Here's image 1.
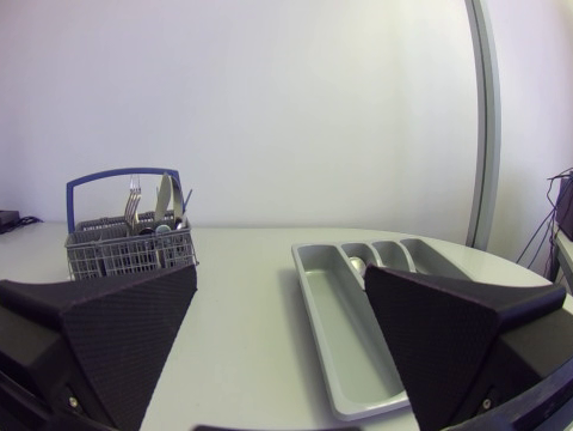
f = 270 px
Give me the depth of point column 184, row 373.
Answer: 26.3 centimetres
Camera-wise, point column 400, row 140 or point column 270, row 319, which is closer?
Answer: point column 270, row 319
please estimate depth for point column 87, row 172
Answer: 75.4 centimetres
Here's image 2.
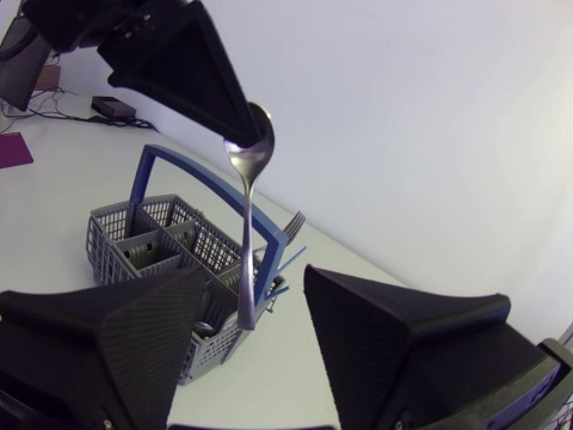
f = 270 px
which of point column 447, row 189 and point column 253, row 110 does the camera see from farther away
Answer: point column 447, row 189
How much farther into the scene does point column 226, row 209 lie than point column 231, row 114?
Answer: 54.9 centimetres
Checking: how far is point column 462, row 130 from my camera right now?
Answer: 56.8 centimetres
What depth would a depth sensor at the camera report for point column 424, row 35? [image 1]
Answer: 67.1 centimetres
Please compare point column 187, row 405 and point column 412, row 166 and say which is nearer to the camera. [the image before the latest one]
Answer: point column 187, row 405
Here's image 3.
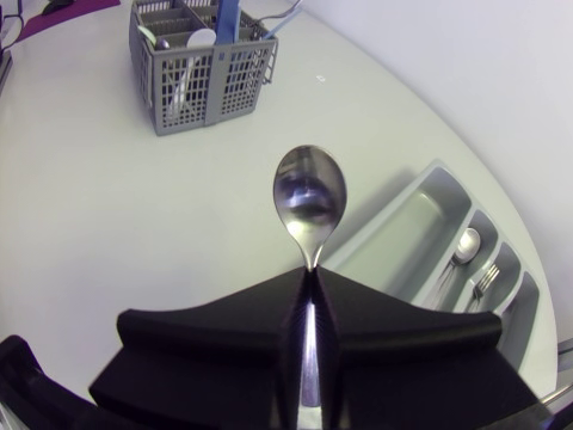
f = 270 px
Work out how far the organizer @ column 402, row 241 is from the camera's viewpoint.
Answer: 31.7 centimetres
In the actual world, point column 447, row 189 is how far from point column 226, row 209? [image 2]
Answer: 58.0 centimetres
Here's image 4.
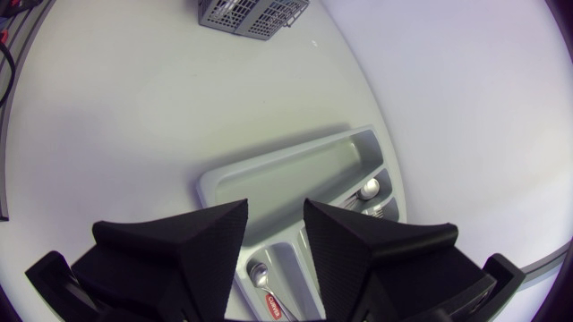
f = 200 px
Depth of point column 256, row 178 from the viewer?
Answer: 24.7 centimetres
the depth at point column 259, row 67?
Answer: 32.1 centimetres
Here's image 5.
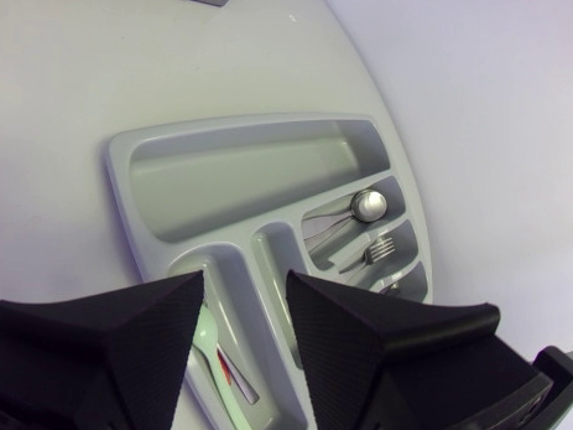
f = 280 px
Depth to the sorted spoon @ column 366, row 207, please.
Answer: 37.5 centimetres
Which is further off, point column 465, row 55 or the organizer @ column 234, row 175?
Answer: point column 465, row 55
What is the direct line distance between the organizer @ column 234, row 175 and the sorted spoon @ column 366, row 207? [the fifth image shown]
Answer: 20.0 centimetres
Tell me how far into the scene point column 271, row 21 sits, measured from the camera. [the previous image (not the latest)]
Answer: 29.8 centimetres
